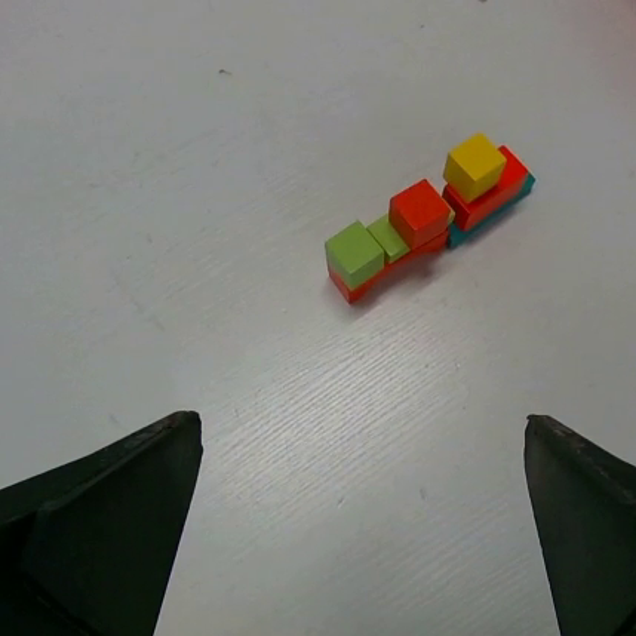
Query: If the yellow cube near (475, 163) is going to bump into the lime-green cube near (353, 252) by moving sideways, it has to move which way in the picture, left or right?
Result: left
Query: If a robot used the lime-green cube near (353, 252)'s position as its estimate of where the yellow cube near (475, 163) is, which way would that estimate be off in the image, right or left?
Result: left
